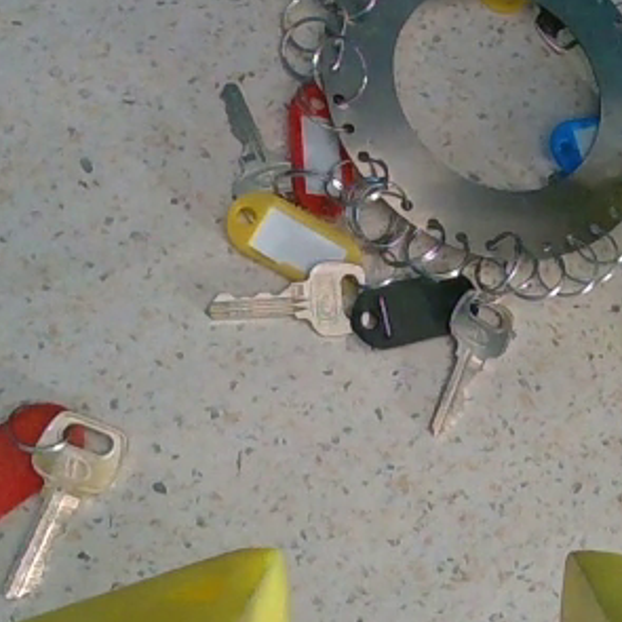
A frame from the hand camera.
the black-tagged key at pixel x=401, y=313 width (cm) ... 2.0
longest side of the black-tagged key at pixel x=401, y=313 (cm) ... 3.9
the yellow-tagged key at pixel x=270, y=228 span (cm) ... 3.7
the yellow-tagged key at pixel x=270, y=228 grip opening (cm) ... 2.3
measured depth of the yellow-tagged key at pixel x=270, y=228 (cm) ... 27.4
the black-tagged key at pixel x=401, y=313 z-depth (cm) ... 28.2
